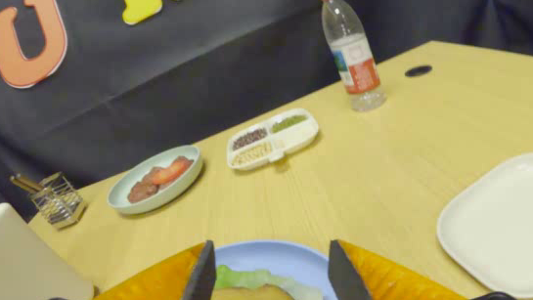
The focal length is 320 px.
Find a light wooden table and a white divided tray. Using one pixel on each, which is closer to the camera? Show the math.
Light wooden table: pixel (389, 180), depth ≈ 32.2 cm
White divided tray: pixel (274, 138), depth ≈ 53.1 cm
Depths: 32.2 < 53.1
Closer: light wooden table
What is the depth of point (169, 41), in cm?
76.2
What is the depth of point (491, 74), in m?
0.439
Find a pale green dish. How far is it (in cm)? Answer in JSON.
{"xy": [156, 180], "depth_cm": 52.1}
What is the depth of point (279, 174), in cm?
43.0
